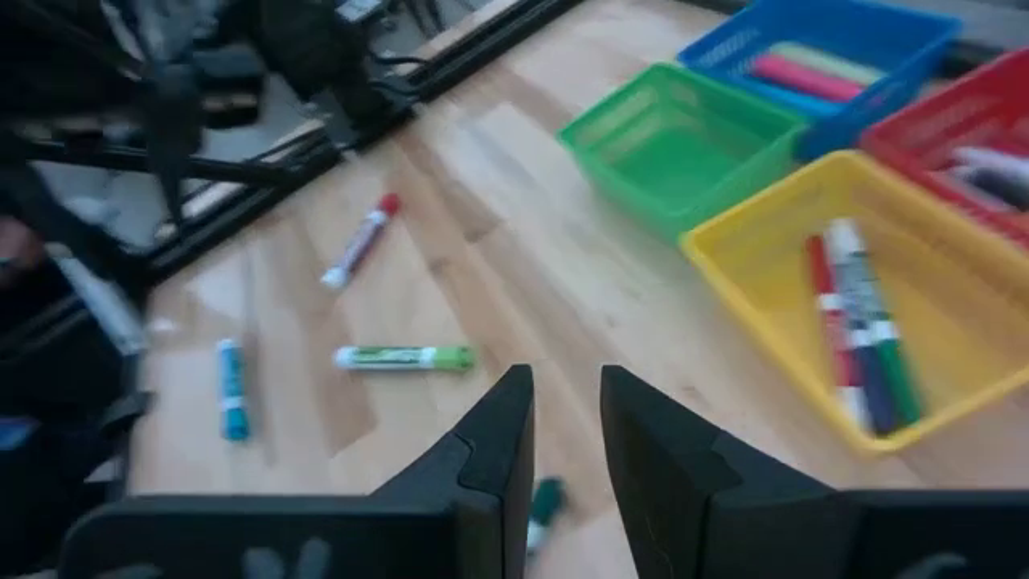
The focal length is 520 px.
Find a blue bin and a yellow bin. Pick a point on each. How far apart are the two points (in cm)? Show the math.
Blue bin: at (888, 37), depth ≈ 37.5 cm
Yellow bin: at (952, 272), depth ≈ 26.7 cm
Offset across the image ≈ 18.1 cm
Depth offset = 37.5 - 26.7 = 10.8 cm
Straight-line distance = √(offset across the image² + depth offset²) = √(18.1² + 10.8²) = 21.1 cm
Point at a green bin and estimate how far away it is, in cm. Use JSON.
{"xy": [680, 145], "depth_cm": 44.3}
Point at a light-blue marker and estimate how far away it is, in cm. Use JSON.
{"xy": [230, 353], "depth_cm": 49.2}
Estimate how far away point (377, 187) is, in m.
0.598
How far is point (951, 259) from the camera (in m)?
0.265
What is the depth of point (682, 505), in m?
0.066
